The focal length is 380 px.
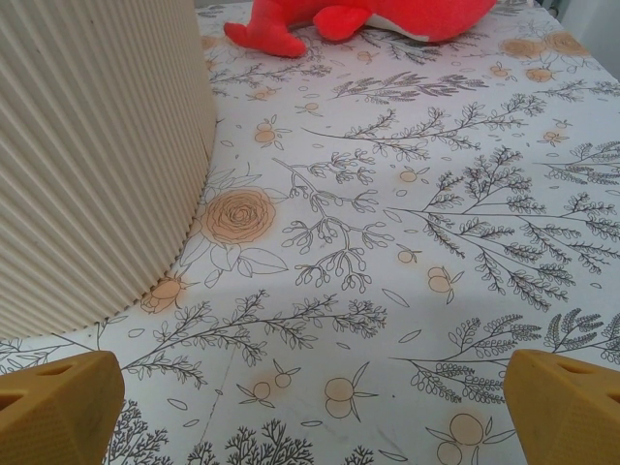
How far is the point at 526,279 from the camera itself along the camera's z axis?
173 millimetres

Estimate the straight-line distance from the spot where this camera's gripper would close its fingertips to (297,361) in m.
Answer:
0.066

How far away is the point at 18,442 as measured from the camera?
0.063 m

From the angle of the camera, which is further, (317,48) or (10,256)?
(317,48)

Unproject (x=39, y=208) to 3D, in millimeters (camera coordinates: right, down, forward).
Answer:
(-92, -8, 128)

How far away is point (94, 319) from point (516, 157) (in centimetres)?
23.8

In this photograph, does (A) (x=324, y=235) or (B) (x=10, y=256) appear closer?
(B) (x=10, y=256)

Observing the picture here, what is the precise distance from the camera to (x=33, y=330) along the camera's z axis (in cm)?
16.6

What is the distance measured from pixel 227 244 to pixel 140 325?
0.179 ft

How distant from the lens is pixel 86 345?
0.165m

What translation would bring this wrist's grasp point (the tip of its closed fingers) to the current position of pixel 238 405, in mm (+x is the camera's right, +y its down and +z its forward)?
(-29, 33, 54)

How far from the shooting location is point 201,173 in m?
0.214

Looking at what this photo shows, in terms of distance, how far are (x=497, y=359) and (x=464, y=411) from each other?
2.6 centimetres

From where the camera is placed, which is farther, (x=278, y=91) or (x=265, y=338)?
(x=278, y=91)

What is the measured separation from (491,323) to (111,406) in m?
0.144

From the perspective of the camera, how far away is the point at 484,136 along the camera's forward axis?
0.234m

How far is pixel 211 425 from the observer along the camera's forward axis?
0.143 meters

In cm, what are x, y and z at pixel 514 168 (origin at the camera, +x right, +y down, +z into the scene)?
(11.6, -3.6, 21.6)

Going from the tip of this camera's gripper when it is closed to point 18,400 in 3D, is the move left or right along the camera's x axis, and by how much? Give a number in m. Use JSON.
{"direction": "left", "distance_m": 0.054}

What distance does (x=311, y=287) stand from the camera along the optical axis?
0.580 ft

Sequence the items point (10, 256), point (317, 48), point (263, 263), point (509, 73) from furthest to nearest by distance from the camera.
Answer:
point (317, 48) > point (509, 73) > point (263, 263) > point (10, 256)

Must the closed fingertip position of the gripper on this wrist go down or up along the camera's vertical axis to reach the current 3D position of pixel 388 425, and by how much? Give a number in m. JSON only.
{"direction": "down", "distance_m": 0.037}

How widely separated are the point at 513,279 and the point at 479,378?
0.051 metres

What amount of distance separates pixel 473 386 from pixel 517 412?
6.2 centimetres

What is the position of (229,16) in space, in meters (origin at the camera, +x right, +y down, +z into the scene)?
(-0.077, -0.201, 0.355)

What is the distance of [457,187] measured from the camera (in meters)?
0.210

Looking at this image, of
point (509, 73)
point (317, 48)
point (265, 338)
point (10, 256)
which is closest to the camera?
point (10, 256)
